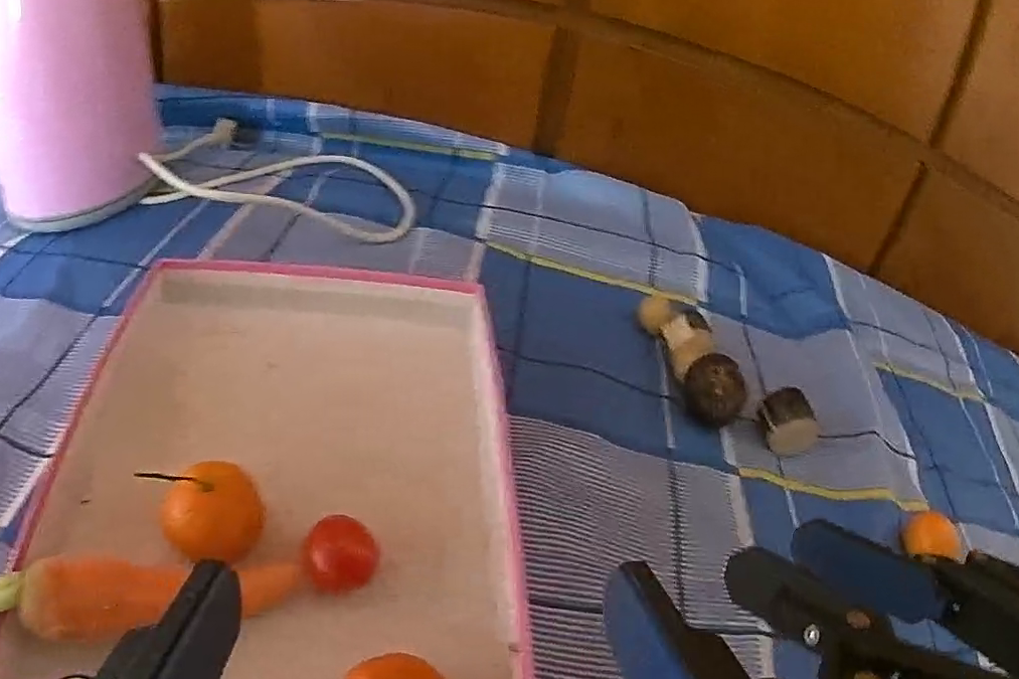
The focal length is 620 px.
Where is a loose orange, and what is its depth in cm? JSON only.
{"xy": [931, 537], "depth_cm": 26.6}
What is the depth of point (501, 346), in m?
0.361
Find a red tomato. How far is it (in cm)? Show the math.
Position in the image: (341, 552)
Edge pixels: (321, 520), (357, 589)
Apparent span = √((357 - 321)² + (589 - 520)²) = 78 px
Actual span ≈ 3.0 cm
Depth = focal length · actual span / apparent span = 620 · 3.0 / 78 = 23.8 cm
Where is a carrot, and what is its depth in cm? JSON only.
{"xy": [105, 595], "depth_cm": 18.1}
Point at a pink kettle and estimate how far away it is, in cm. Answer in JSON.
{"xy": [54, 74], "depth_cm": 32.6}
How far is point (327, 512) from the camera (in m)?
0.262
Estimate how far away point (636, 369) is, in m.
0.367
